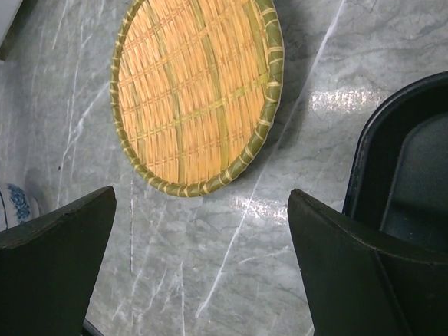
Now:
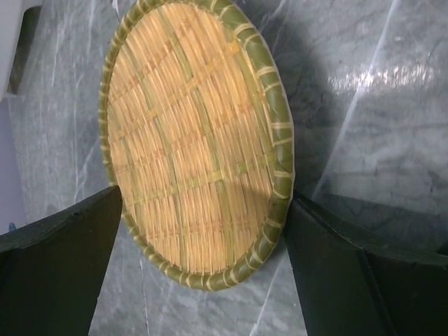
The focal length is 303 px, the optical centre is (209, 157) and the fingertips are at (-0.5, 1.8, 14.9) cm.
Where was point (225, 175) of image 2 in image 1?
[225, 101]
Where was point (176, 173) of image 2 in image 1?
[180, 108]
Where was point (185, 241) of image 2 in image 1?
[184, 162]
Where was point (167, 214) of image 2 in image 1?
[168, 143]
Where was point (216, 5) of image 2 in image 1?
out of view
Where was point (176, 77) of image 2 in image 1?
[189, 27]
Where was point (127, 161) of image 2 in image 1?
[134, 103]
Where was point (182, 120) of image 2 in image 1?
[191, 63]
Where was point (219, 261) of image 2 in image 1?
[214, 170]
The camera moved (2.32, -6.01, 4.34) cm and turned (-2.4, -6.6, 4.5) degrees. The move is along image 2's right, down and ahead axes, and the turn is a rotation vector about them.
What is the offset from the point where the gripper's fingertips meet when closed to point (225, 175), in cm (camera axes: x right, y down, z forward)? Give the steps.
Same point in image 1: (225, 101)
Lens distortion: small
With the camera's turn undone = (225, 101) rotated by (2.4, 6.6, -4.5) degrees = (256, 85)
Shift in y = 85 − 175 = -90 px
Pixels from centre = 85 − 157 = -72 px
Depth = (focal length × move down − pixels from centre × move ahead) ÷ shift = (303 × (-6.01) − (-72) × 4.34) ÷ (-90) = (-1821.03 − (-312.48)) ÷ (-90) = -1508.55 ÷ (-90) = 16.8 cm
Right of the camera = (x − centre x) × depth ÷ focal length = (225 − 209) × 16.8 ÷ 303 = 0.9 cm
Down from the camera = (y − centre y) × depth ÷ focal length = (175 − 157) × 16.8 ÷ 303 = 1.0 cm
Offset = (right, down, depth) − fingertips = (0.9, 1.0, 16.8) − (-0.5, 1.8, 14.9) = (1.4, -0.8, 1.9) cm
Between the fingers? no
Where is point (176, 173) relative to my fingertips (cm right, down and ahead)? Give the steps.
Same point in image 1: (180, 108)
Lens distortion: small
With the camera's turn undone = (180, 108) rotated by (2.4, 6.6, -4.5) degrees = (211, 96)
Shift in y = 96 − 173 = -77 px
Pixels from centre = 96 − 157 = -61 px
Depth = (focal length × move down − pixels from centre × move ahead) ÷ shift = (303 × (-6.01) − (-61) × 4.34) ÷ (-77) = (-1821.03 − (-264.74)) ÷ (-77) = -1556.29 ÷ (-77) = 20.2 cm
Right of the camera = (x − centre x) × depth ÷ focal length = (176 − 209) × 20.2 ÷ 303 = -2.2 cm
Down from the camera = (y − centre y) × depth ÷ focal length = (173 − 157) × 20.2 ÷ 303 = 1.1 cm
Offset = (right, down, depth) − fingertips = (-2.2, 1.1, 20.2) − (-0.5, 1.8, 14.9) = (-1.7, -0.7, 5.3) cm
Between the fingers? no
